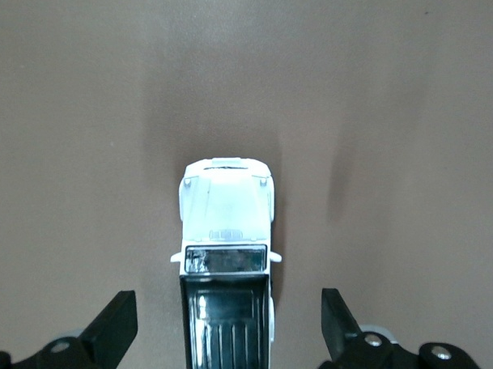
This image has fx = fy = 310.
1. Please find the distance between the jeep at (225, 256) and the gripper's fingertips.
26 millimeters
